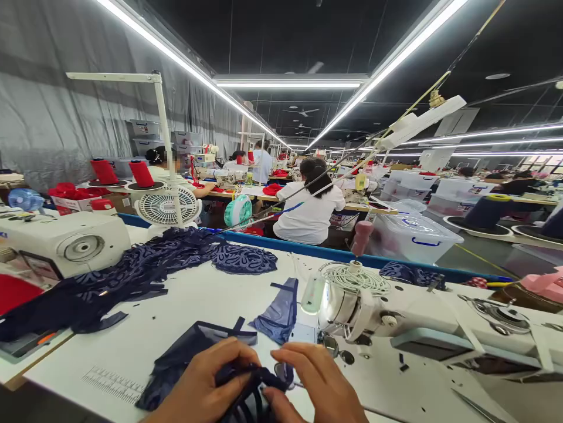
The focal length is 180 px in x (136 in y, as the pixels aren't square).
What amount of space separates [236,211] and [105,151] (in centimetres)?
264.2

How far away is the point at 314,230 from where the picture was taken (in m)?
1.224

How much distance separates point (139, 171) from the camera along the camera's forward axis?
52.0cm

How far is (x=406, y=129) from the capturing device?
451mm

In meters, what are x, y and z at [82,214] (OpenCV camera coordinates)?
(-0.543, 0.011, 0.435)

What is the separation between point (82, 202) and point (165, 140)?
0.522 meters

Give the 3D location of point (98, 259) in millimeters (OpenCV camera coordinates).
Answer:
(-473, 167, 419)

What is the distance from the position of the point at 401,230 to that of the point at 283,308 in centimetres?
142.0

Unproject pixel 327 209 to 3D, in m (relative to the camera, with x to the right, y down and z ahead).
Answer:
(0.282, -0.014, 1.216)

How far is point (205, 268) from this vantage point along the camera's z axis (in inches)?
21.56

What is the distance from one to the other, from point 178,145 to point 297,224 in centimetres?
359.6

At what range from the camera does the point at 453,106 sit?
44.0 centimetres

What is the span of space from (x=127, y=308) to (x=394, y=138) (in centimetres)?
78.9

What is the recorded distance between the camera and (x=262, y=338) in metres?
0.370

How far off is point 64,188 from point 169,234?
20.17 inches

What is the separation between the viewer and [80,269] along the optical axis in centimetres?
38.8

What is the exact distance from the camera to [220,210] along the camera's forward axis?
234.9cm

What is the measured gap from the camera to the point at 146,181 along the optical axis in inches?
21.65
